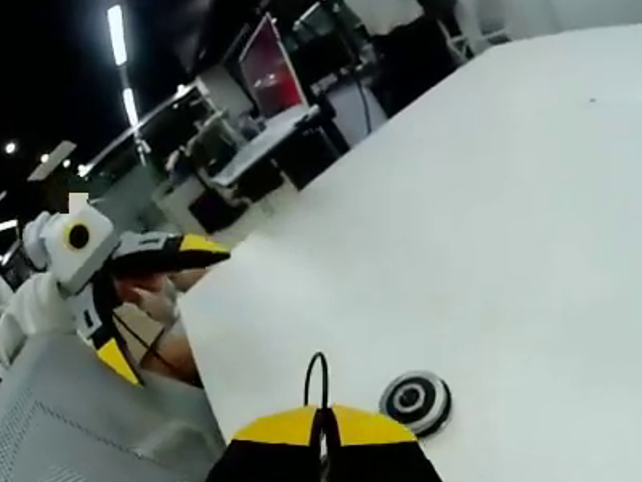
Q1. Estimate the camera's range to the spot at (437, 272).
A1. 279mm

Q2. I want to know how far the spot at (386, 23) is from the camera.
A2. 1544mm

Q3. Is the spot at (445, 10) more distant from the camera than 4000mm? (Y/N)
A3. N

